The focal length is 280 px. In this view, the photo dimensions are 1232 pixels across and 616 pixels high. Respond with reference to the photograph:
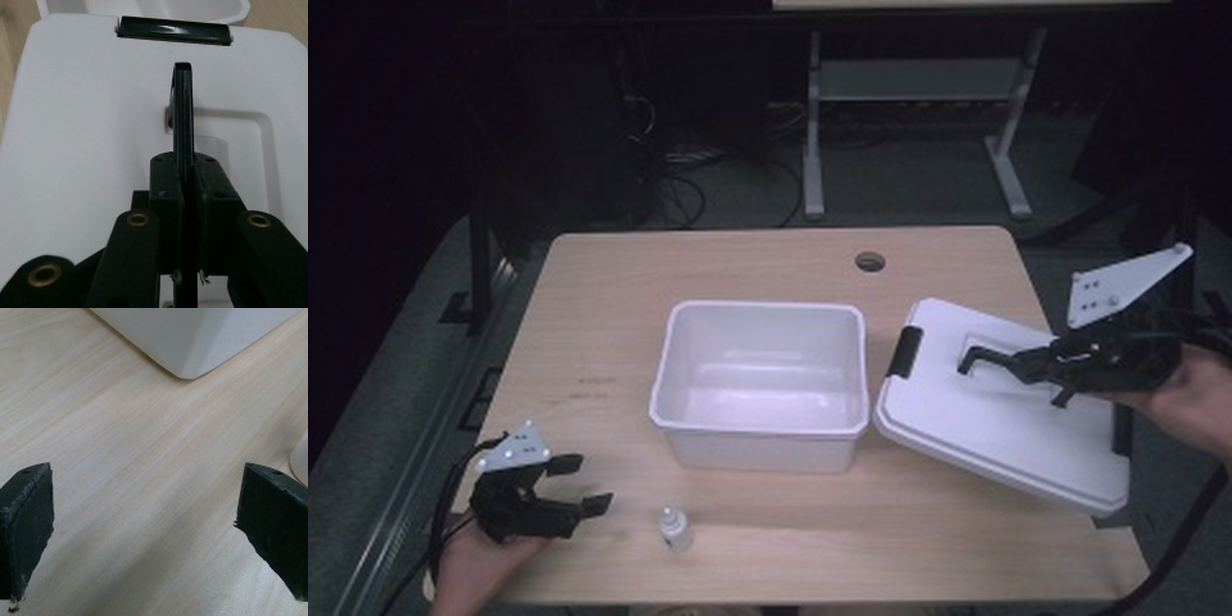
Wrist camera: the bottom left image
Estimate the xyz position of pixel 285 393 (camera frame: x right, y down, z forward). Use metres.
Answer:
(0.090, -0.048, 0.204)

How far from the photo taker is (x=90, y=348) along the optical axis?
0.607 ft

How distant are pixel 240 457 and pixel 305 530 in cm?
9.5

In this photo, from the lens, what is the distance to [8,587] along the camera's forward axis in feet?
0.209

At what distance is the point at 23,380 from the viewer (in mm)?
160

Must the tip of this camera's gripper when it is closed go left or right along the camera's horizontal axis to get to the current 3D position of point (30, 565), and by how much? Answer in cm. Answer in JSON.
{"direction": "left", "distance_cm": 3.0}

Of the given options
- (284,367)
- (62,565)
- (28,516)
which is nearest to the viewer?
(28,516)

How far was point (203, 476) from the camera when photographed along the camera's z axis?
155mm

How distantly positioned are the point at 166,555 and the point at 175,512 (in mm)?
22

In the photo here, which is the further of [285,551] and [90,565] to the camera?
[90,565]

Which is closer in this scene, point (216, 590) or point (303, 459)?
point (216, 590)

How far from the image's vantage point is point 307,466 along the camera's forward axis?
0.158 metres

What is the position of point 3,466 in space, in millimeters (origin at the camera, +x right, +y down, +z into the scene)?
(-76, 2, 132)

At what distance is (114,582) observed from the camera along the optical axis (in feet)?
0.390

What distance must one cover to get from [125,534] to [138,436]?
5.6 centimetres

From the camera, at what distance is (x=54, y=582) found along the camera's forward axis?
0.113 m

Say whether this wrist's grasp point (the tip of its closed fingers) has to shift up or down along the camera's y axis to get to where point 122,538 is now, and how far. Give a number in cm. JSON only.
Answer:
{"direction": "down", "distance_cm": 2.8}

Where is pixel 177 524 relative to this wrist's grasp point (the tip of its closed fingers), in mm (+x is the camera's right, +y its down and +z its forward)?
(15, 23, 24)

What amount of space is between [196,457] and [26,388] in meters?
0.108

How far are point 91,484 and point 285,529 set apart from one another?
0.089 metres

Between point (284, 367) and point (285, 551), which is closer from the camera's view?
point (285, 551)

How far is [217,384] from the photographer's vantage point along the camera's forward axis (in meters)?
0.194

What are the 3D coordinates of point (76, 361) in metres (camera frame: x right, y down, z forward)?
(-0.051, -0.066, 0.177)

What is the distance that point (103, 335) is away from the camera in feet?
0.638

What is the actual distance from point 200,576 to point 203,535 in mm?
19

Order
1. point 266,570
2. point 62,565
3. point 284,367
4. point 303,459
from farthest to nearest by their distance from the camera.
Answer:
point 284,367, point 303,459, point 266,570, point 62,565

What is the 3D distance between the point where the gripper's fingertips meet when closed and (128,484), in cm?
3.1
